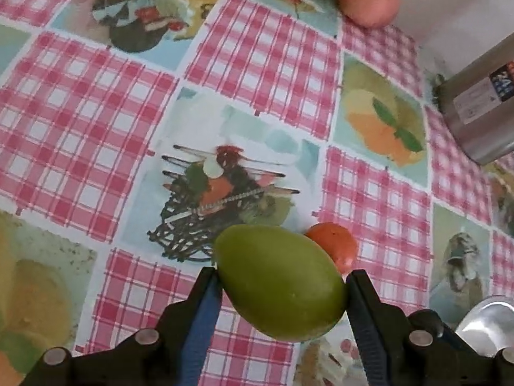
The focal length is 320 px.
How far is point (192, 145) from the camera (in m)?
0.203
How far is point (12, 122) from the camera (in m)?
0.150
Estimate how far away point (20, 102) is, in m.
0.155
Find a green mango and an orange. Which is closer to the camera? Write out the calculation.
Green mango: at (278, 279), depth ≈ 10.3 cm
Orange: at (333, 238), depth ≈ 19.4 cm
Comparison: 10.3 < 19.4
Closer: green mango
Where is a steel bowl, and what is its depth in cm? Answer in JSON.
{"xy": [491, 326], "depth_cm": 27.3}
